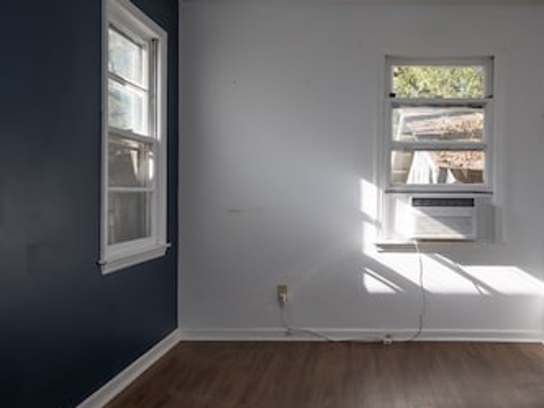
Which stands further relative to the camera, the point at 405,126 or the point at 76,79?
the point at 405,126

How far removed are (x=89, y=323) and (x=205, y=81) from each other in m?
1.95

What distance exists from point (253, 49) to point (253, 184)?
1.03m

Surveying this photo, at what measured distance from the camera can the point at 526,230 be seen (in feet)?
10.8

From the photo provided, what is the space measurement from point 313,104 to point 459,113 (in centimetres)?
115

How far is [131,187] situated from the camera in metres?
3.16

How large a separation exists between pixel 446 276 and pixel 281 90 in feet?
6.23

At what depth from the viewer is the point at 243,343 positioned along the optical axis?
359 centimetres

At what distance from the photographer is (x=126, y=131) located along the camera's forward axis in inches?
118

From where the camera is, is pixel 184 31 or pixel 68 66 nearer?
pixel 68 66

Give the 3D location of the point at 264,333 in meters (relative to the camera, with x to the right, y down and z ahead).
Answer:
(-0.03, 0.98, 3.63)

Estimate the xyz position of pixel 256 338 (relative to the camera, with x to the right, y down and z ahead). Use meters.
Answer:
(-0.09, 1.01, 3.63)

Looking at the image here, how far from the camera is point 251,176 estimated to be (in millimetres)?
3656

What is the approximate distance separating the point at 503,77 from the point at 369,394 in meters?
2.46

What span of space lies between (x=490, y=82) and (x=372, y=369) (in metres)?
2.31

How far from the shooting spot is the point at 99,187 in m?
2.64

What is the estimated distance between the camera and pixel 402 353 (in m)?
3.21

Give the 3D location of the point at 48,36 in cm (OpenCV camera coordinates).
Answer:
(-95, -73, 223)

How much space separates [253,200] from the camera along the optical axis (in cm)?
365

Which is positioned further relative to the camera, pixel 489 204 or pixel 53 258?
pixel 489 204

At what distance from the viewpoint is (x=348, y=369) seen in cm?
296
